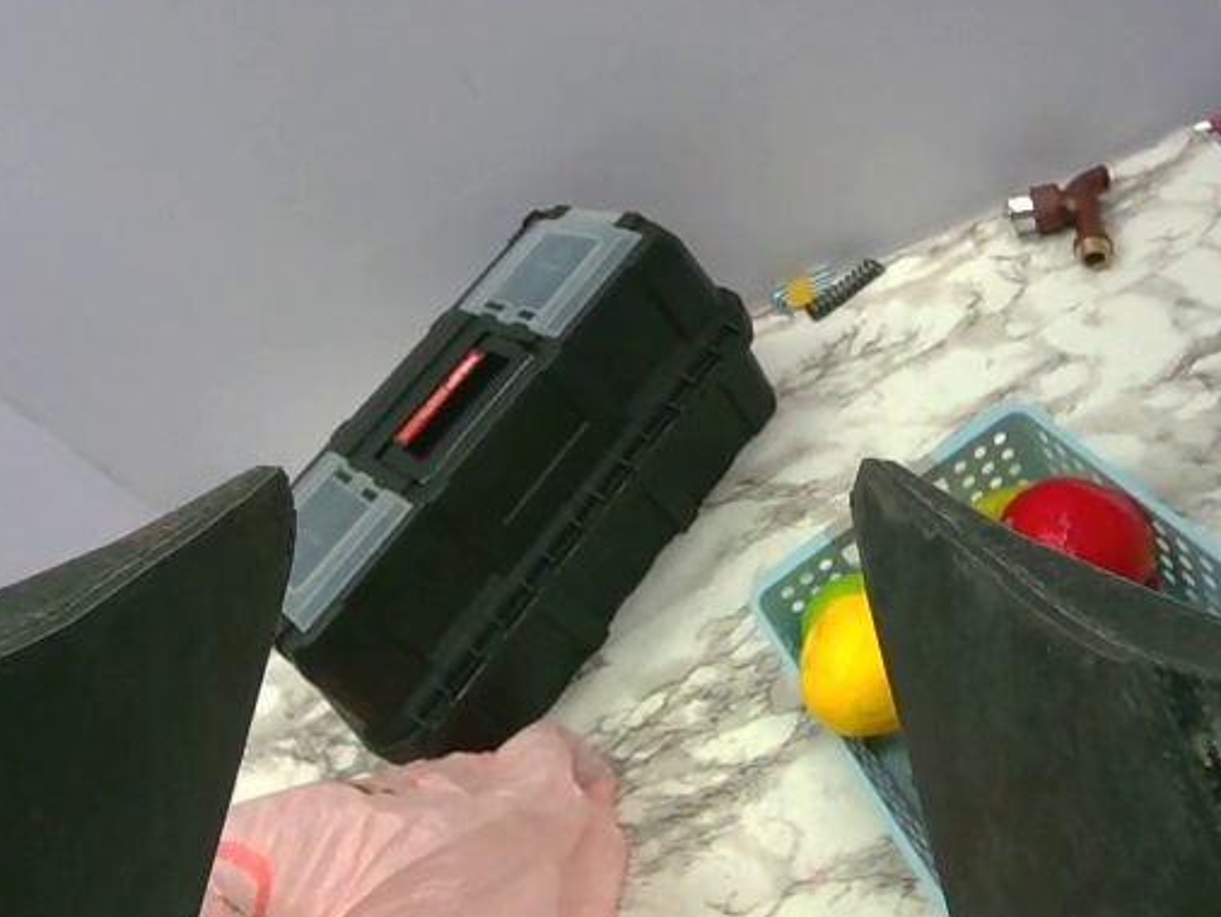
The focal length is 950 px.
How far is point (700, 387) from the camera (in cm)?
70.8
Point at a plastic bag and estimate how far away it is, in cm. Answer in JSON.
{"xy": [503, 838], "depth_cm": 53.0}
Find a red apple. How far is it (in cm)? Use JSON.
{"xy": [1089, 522], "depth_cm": 47.6}
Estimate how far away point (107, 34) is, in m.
0.76
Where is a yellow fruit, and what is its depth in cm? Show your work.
Position in the image: (848, 693)
Edge pixels: (826, 609), (857, 735)
Apparent size = sqrt((857 - 826)**2 + (735 - 609)**2) = 130 px
Actual size ~ 6.4 cm
Distance from the camera = focal length * actual size / apparent size = 950 * 6.4 / 130 = 46.8 cm
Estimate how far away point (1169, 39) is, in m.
0.73
